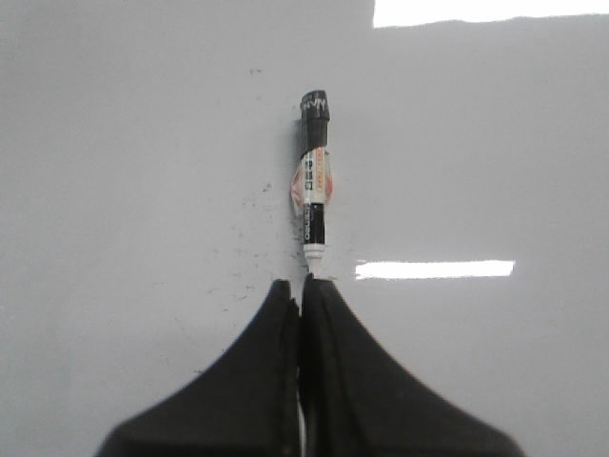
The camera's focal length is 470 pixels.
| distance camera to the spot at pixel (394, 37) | 36.6 cm |
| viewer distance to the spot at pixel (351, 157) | 35.0 cm |
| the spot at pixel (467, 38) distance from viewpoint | 36.3 cm |
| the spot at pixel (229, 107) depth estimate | 36.0 cm |
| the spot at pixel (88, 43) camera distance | 37.1 cm |
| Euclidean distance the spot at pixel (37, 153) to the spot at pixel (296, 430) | 35.7 cm |
